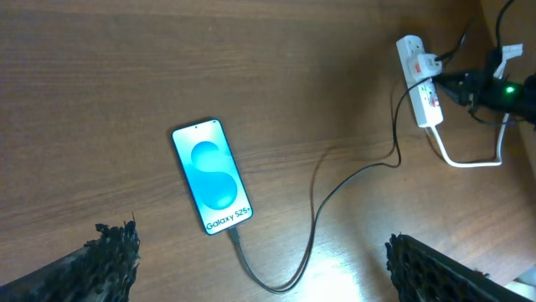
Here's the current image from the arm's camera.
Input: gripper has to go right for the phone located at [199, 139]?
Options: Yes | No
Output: No
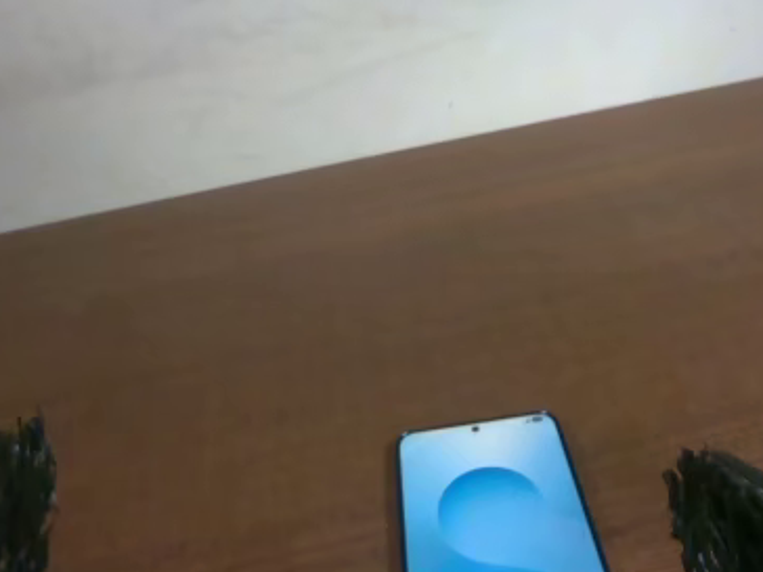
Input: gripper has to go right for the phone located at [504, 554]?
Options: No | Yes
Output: Yes
